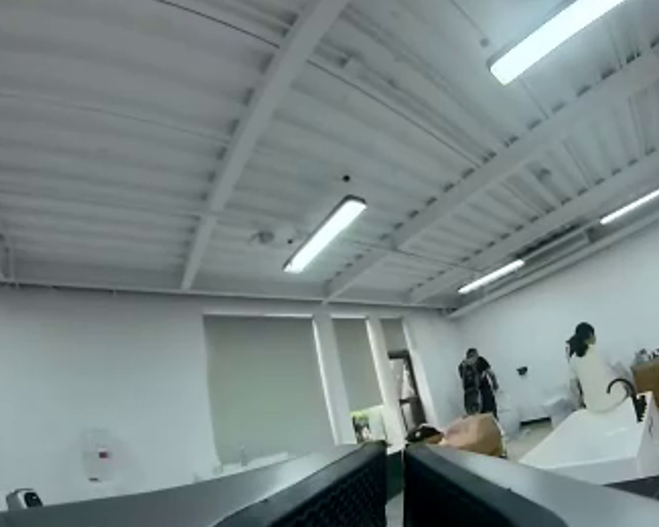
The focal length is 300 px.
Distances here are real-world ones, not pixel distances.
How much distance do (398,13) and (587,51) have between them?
140.2 centimetres

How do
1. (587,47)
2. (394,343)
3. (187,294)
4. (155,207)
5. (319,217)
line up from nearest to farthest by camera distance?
1. (587,47)
2. (155,207)
3. (319,217)
4. (187,294)
5. (394,343)

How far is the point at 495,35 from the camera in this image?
1.454 meters

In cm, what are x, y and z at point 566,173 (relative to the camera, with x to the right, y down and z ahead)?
(252.6, -107.1, 266.4)

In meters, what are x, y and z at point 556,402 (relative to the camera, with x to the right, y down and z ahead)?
(3.495, 2.164, 3.615)

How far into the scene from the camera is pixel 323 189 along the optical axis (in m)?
2.646

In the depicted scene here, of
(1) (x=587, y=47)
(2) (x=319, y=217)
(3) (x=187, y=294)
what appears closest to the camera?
(1) (x=587, y=47)

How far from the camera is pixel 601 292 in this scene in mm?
3526

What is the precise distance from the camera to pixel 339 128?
2.084 meters

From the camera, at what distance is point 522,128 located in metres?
2.141

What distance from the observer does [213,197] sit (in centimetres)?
223.5

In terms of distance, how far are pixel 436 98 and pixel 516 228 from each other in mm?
2643

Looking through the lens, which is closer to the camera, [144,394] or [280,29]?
[280,29]

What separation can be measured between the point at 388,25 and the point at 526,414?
598.1cm

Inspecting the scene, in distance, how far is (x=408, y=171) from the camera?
8.350 ft

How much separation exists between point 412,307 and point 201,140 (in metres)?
4.605

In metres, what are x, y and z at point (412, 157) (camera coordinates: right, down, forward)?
(0.655, -0.888, 2.393)

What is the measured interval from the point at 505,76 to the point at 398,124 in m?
0.848

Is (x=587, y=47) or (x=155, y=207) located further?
(x=155, y=207)

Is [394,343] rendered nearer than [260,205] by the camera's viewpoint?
No

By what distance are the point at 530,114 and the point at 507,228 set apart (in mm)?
2023

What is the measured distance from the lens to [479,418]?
10.405ft

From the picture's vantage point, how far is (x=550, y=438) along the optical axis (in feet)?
5.315
